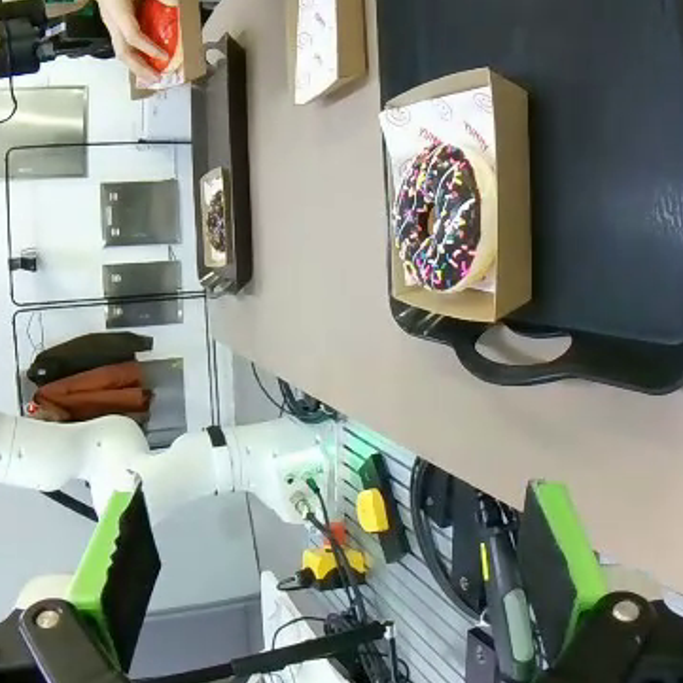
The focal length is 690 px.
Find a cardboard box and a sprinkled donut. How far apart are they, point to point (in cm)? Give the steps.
Cardboard box: pixel (481, 305), depth ≈ 40.2 cm
Sprinkled donut: pixel (443, 218), depth ≈ 41.3 cm
Offset in the image plane ≈ 5.7 cm
Depth offset = 41.3 − 40.2 = 1.1 cm
Total distance = √(offset in the image plane² + depth offset²) = √(5.7² + 1.1²) = 5.8 cm
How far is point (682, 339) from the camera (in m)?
0.295
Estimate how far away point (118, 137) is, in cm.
411.4
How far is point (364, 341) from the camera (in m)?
0.644
